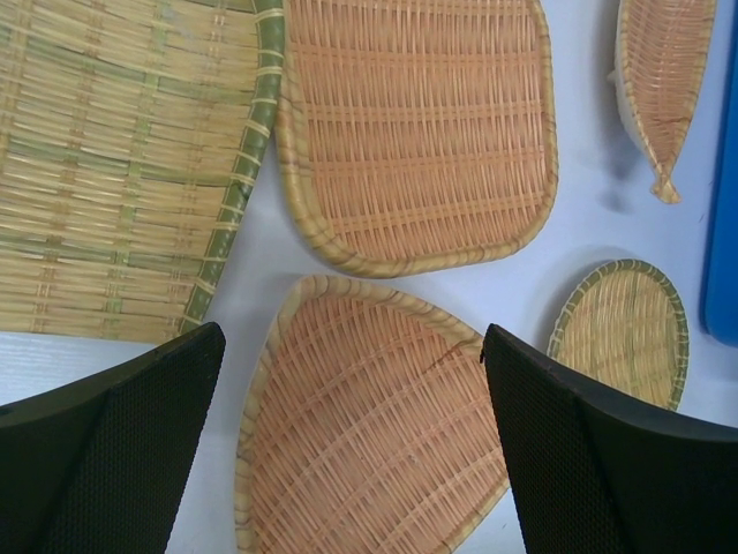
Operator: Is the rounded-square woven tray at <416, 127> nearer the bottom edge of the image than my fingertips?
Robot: No.
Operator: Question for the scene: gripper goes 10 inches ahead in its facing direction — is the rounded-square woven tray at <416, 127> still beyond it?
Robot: No.
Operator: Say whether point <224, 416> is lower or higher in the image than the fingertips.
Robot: Lower.
